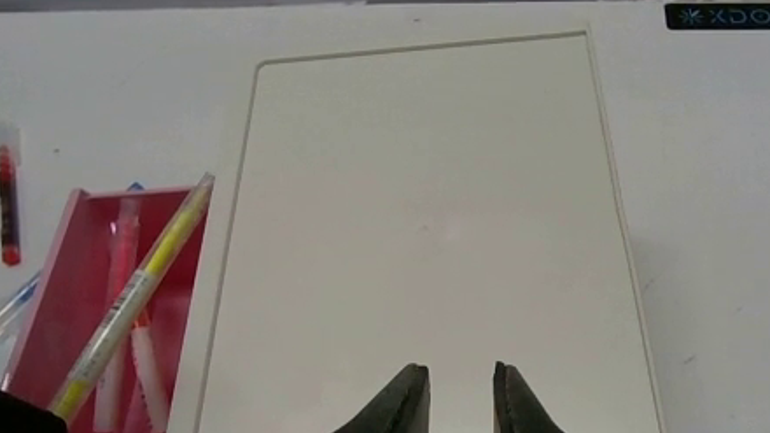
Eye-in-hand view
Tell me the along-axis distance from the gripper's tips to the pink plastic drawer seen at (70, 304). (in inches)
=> ~4.2 inches.
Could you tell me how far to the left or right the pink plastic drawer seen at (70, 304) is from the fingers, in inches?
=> Left by 7.0 inches.
